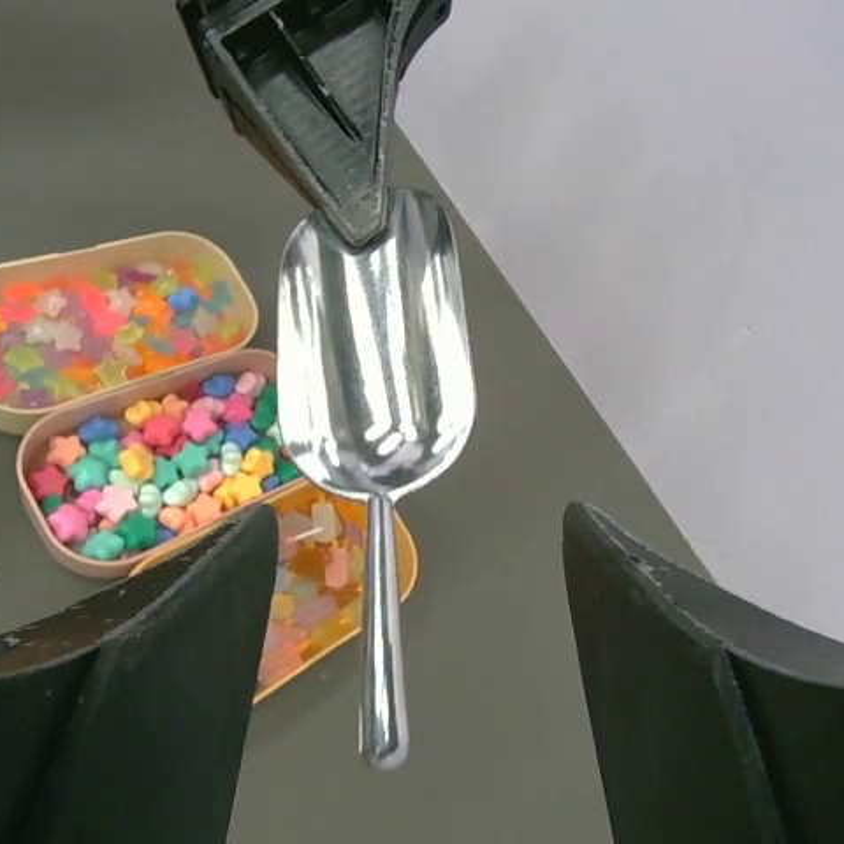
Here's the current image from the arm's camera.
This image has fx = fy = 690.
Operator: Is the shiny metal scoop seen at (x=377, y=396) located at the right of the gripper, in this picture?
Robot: No.
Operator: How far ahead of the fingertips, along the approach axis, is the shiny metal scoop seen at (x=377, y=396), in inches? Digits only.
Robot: 2.3
